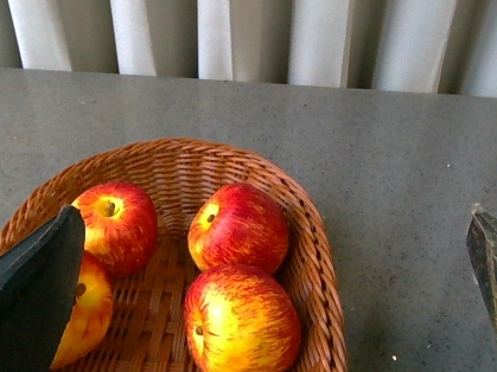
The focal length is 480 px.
Q1. To center the gripper on the wicker basket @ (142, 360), go left or right? Format: JSON
A1. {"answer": "left"}

Q2. How far ahead, along the approach direction, is the apple @ (237, 226) from the gripper fingers in cm? A rough figure will do. Format: JSON
A2. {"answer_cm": 17}

Q3. What move in the plane at right angles to the fingers makes the tool tip face the apple @ (237, 226) head-on in cm? A rough figure will do. Format: JSON Positive means right and down.
A3. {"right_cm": 0, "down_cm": 16}

Q4. Teleop check — nudging the hand 9 cm forward, would it still be short of the wicker basket? Format: JSON
A4. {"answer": true}

